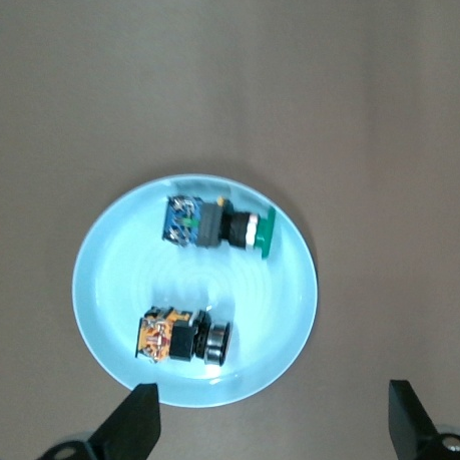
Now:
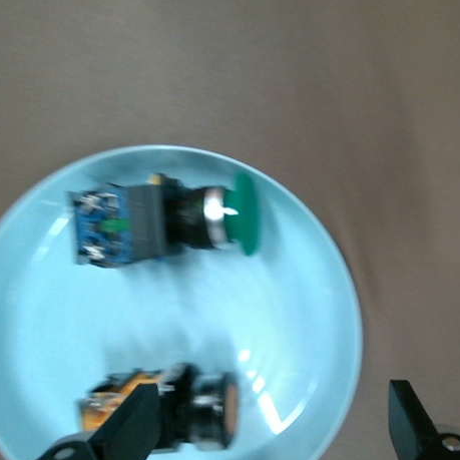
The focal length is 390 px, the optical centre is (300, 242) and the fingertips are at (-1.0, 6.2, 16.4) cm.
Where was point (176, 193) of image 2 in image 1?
[231, 212]
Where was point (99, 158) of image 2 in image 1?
[188, 178]
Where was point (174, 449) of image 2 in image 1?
[190, 359]
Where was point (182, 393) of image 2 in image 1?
[202, 329]
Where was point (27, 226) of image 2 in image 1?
[128, 204]
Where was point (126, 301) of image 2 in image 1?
[175, 265]
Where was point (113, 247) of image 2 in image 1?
[185, 234]
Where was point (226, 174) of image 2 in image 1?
[261, 207]
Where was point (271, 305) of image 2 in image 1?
[264, 289]
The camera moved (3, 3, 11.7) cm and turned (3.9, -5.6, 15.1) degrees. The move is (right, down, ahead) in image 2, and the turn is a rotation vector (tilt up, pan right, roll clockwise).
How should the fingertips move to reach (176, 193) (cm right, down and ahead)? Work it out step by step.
In image 1: (231, 212)
Lens distortion: small
Without the rotation = (231, 212) rotated by (-3.9, 5.6, -15.1) degrees = (268, 252)
Parallax in x = 268 - 176 = 92 px
Pixels from centre = 268 - 300 = -32 px
Depth = (focal length * move right - pixels from centre * move ahead) / parallax = (390 * 3 - (-32) * 11.7) / 92 = (1170 - (-374.4)) / 92 = 1544.4 / 92 = 16.8 cm
Right of the camera = (x - centre x) * depth / focal length = (176 - 300) * 16.8 / 390 = -5.3 cm
Down from the camera = (y - centre y) * depth / focal length = (193 - 242) * 16.8 / 390 = -2.1 cm
From the fingertips = (right, down, depth) - fingertips = (-5.3, -2.1, 16.8) - (-1.0, 6.2, 16.4) = (-4.3, -8.3, 0.4) cm
Between the fingers? no
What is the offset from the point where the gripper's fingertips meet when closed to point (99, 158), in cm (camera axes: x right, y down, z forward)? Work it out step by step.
In image 1: (188, 178)
Lens distortion: small
Without the rotation = (188, 178) rotated by (-3.9, 5.6, -15.1) degrees = (220, 231)
Parallax in x = 220 - 99 = 121 px
Pixels from centre = 220 - 300 = -80 px
Depth = (focal length * move right - pixels from centre * move ahead) / parallax = (390 * 3 - (-80) * 11.7) / 121 = (1170 - (-936)) / 121 = 2106 / 121 = 17.4 cm
Right of the camera = (x - centre x) * depth / focal length = (99 - 300) * 17.4 / 390 = -9.0 cm
Down from the camera = (y - centre y) * depth / focal length = (158 - 242) * 17.4 / 390 = -3.7 cm
From the fingertips = (right, down, depth) - fingertips = (-9.0, -3.7, 17.4) - (-1.0, 6.2, 16.4) = (-8.0, -9.9, 1.0) cm
Between the fingers? no
